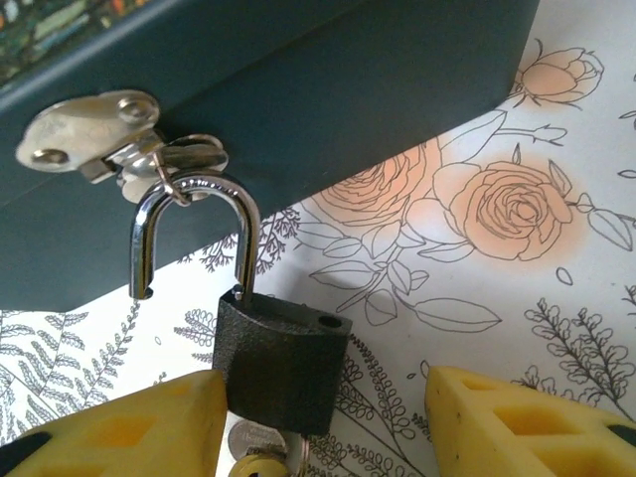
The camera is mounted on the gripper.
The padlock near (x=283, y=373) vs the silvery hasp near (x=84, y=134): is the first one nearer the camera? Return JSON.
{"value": false}
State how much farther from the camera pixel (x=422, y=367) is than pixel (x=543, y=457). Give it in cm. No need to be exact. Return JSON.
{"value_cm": 4}
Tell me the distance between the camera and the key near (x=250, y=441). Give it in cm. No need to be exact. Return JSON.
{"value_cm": 10}
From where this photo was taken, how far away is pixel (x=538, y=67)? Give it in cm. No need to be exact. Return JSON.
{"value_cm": 11}
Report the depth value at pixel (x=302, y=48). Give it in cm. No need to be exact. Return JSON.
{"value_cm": 6}
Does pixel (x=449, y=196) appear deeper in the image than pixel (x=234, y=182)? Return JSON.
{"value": true}
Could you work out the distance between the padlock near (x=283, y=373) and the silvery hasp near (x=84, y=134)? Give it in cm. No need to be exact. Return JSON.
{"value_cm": 6}
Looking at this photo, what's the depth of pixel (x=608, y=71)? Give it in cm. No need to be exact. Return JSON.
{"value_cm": 10}
